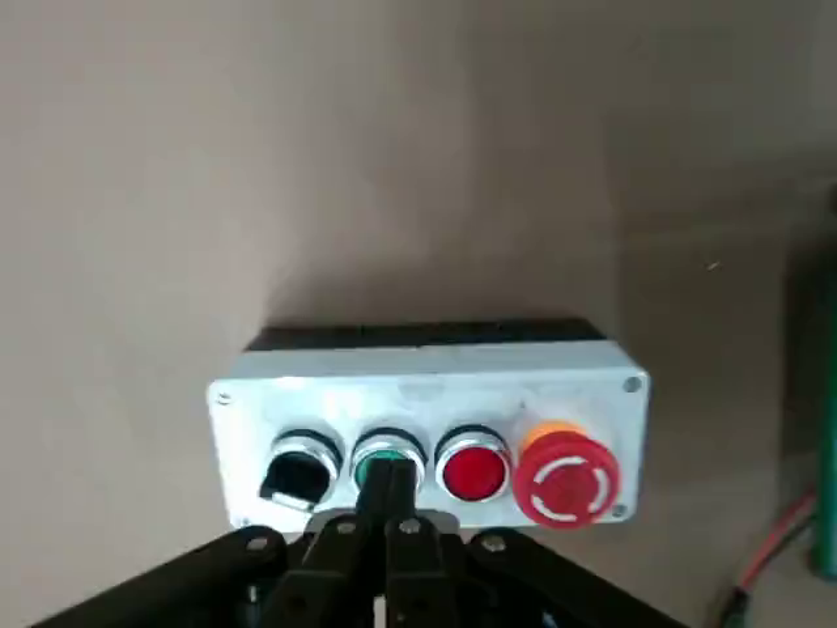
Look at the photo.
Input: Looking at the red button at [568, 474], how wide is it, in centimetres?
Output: about 3.8 cm
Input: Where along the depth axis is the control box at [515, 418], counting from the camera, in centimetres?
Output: about 19.6 cm
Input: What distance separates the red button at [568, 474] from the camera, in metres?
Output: about 0.181 m
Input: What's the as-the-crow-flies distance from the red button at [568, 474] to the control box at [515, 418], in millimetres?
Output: about 28 mm
